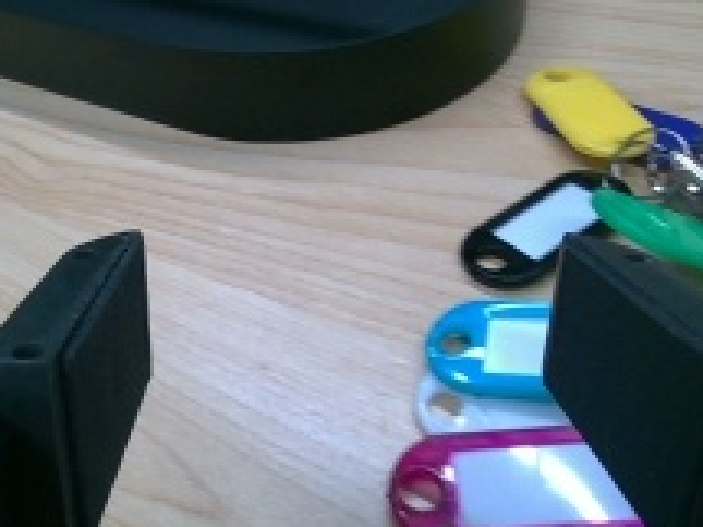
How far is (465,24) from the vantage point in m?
0.20

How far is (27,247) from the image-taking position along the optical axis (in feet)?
0.60

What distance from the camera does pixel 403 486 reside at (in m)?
0.13

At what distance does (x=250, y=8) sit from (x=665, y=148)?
6.24 inches

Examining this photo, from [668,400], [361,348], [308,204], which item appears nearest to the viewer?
[668,400]

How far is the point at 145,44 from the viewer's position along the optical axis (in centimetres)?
19.8

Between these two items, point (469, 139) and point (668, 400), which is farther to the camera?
point (469, 139)

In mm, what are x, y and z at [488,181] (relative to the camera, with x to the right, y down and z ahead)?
(36, -22, 192)

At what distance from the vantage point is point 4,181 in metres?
0.20

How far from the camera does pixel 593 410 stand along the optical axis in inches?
3.58

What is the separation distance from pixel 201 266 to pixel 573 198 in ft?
0.31

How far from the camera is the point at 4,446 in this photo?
6.6 cm

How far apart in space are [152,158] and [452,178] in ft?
0.29

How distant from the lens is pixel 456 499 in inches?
4.96

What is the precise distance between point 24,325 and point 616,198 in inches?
4.80

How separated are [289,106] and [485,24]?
6.1 cm

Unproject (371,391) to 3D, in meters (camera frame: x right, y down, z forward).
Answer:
(0.004, 0.026, 0.149)

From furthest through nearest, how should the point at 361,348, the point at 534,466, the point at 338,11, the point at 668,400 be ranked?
the point at 338,11
the point at 361,348
the point at 534,466
the point at 668,400

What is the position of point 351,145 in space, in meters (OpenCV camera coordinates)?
(0.000, -0.034, 0.206)

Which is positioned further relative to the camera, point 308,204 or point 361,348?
point 308,204

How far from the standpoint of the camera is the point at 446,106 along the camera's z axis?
21.6 cm

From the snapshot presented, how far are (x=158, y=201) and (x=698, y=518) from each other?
0.506 feet

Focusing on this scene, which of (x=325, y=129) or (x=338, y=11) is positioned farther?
(x=338, y=11)
